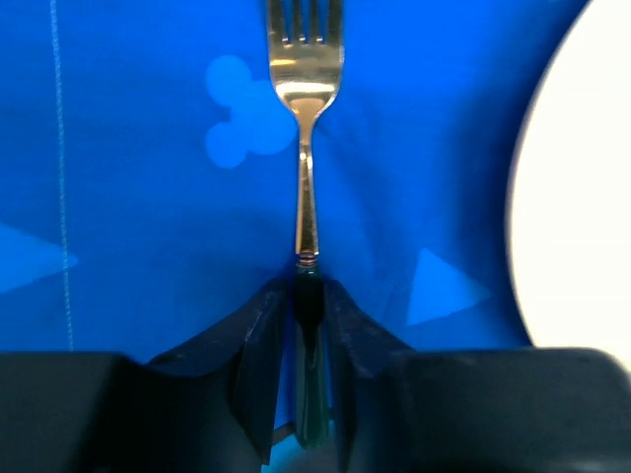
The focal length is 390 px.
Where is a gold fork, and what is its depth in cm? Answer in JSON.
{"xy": [306, 56], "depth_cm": 12.7}
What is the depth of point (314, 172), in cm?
13.8
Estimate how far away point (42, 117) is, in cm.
12.8
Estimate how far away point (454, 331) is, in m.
0.158
